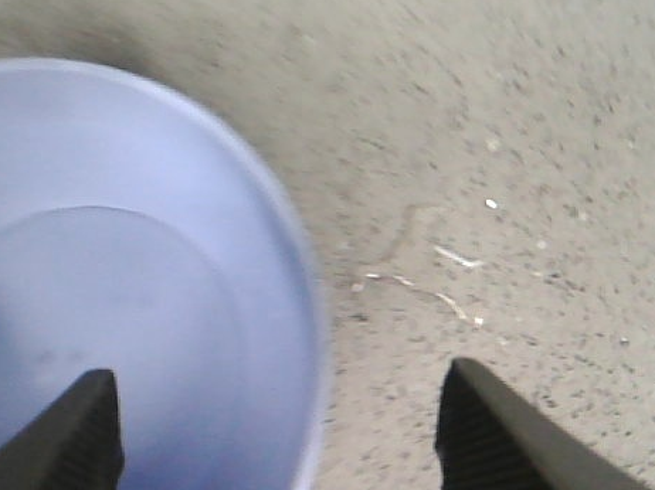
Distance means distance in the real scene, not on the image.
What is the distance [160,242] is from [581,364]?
141 mm

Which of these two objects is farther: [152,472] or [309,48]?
[309,48]

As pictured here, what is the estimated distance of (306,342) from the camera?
0.547 feet

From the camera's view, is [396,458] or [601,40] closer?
[396,458]

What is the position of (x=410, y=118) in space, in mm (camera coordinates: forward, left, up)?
(246, -29, 45)

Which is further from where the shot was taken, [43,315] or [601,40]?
[601,40]

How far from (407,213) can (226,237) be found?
0.06 meters

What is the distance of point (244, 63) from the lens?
0.25 metres

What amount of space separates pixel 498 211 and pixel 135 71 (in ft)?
0.45

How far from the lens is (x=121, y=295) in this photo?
22.3cm

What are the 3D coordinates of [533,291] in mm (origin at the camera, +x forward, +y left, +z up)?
(234, -67, -15)

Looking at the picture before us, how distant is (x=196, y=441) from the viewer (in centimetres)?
20.6

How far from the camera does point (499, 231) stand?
0.780 feet

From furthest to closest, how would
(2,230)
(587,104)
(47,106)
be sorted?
(587,104) → (2,230) → (47,106)

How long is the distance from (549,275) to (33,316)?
0.17 meters

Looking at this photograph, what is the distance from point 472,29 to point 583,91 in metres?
0.04

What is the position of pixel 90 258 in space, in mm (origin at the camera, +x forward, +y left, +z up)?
(224, 78, -4)

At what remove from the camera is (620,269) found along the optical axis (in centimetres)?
23.7

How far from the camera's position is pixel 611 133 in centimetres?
24.8

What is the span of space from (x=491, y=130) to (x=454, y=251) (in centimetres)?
4.5

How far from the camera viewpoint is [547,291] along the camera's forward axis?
0.23m

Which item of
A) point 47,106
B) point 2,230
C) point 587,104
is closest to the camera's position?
point 47,106

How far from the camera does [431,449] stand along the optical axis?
0.22 m
